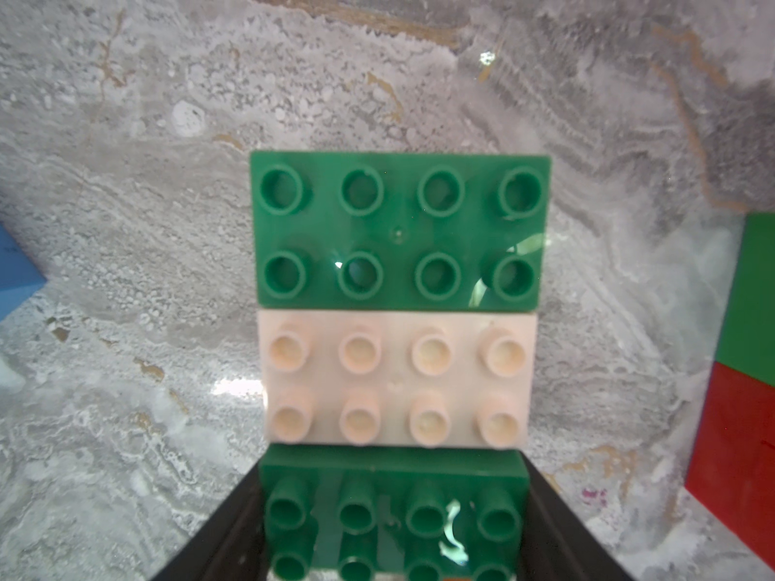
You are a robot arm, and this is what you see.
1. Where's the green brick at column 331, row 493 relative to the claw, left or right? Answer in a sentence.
To reach the green brick at column 331, row 493, the hand has to go left.
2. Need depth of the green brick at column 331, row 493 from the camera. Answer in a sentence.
The green brick at column 331, row 493 appears at a camera distance of 3.0 inches.
